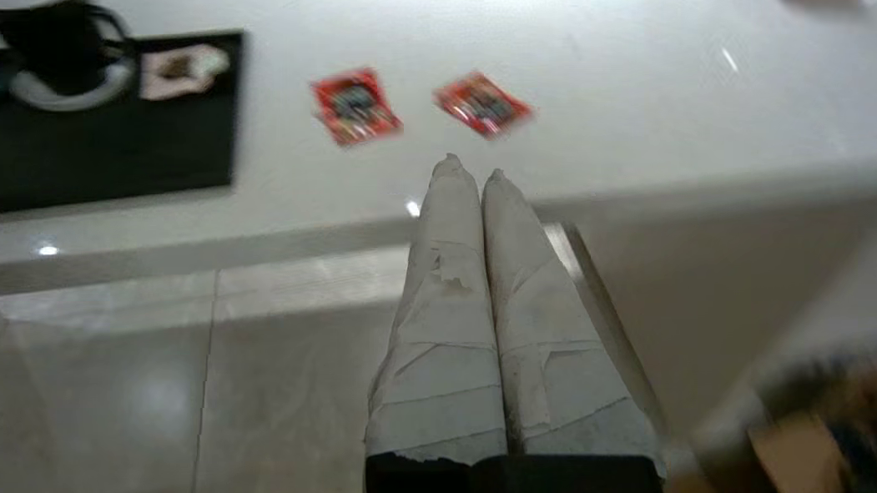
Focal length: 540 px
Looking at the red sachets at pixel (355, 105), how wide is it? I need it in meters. 0.067 meters
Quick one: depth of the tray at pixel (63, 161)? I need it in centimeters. 47.1 centimeters
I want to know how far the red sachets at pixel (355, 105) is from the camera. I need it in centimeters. 52.2 centimeters
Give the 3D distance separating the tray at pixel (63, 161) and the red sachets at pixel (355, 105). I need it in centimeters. 26.3 centimeters
